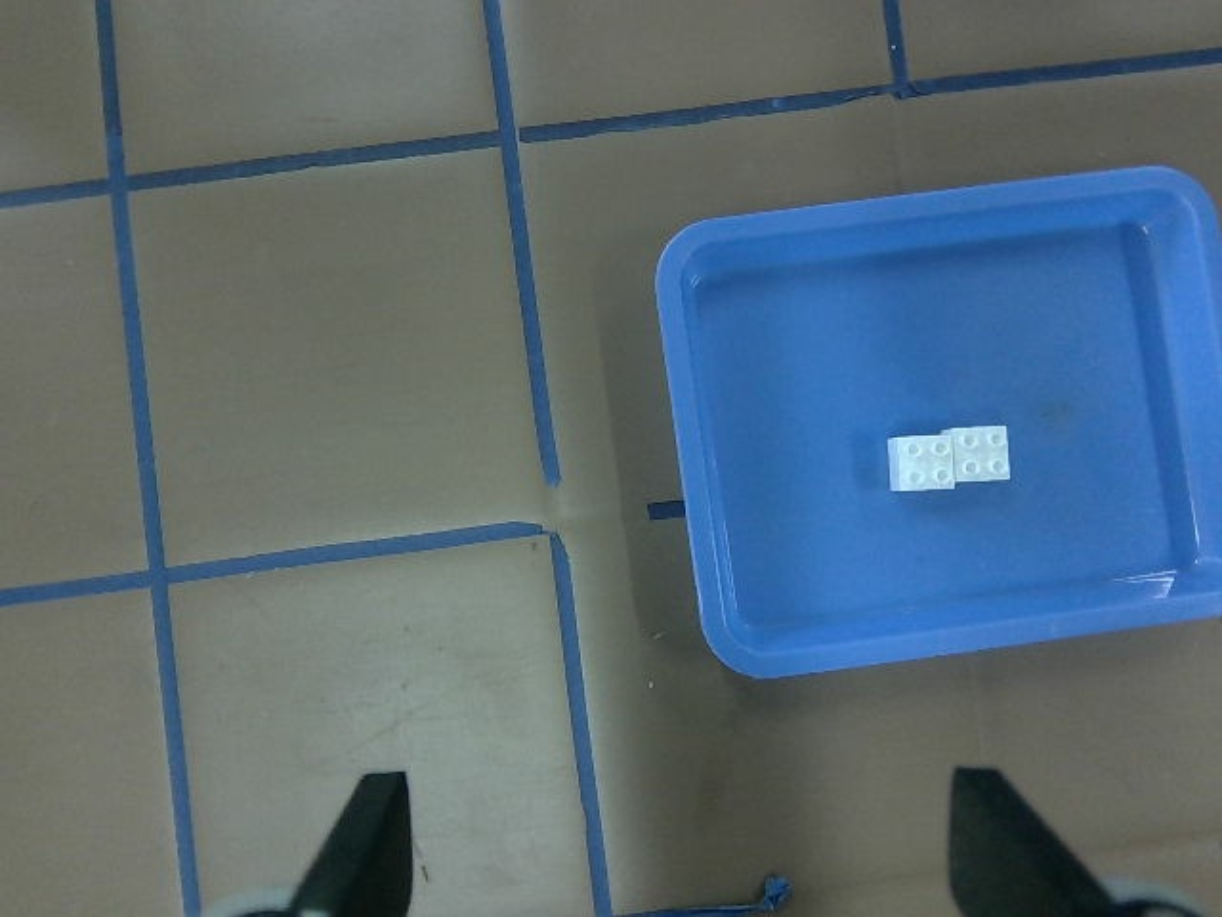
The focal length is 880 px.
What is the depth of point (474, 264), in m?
0.54
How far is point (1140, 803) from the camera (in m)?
0.53
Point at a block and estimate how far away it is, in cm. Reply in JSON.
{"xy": [923, 459], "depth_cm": 51.7}
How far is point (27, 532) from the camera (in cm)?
52.7
